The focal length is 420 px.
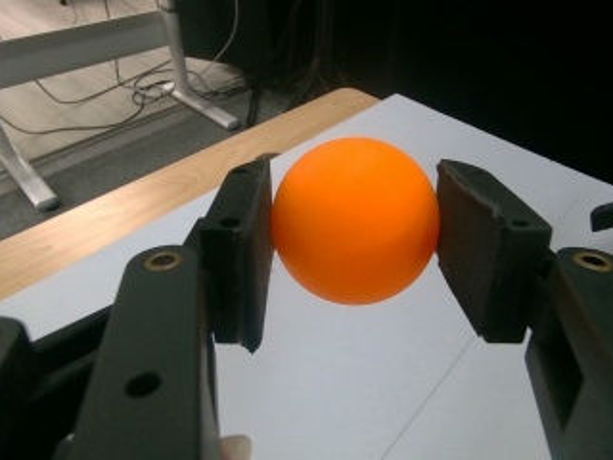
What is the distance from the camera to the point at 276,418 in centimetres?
28.3

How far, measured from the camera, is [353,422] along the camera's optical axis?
0.281 metres

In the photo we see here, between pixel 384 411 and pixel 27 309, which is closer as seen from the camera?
pixel 384 411

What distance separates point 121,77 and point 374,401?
239.4cm

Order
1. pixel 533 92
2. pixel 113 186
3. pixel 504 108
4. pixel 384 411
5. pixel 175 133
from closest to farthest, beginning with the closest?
pixel 384 411 → pixel 533 92 → pixel 504 108 → pixel 113 186 → pixel 175 133

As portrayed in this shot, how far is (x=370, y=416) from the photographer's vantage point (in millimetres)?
284

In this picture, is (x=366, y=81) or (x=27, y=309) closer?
(x=27, y=309)

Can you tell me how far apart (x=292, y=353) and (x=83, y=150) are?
175.3 cm

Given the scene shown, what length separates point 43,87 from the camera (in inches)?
84.47

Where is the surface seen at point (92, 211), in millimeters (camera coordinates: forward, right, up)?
(466, -234, 20)

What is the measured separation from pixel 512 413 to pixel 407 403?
0.248 ft

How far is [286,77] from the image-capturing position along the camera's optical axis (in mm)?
1953

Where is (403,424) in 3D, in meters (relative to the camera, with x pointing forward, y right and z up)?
(0.281, 0.067, -0.134)

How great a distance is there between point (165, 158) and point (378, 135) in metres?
1.354

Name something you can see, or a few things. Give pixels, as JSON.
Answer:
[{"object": "orange ball", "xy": [355, 221]}]

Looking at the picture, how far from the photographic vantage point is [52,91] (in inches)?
83.52

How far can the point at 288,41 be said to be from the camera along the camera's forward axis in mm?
1787

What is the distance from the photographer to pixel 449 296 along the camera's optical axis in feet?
1.190
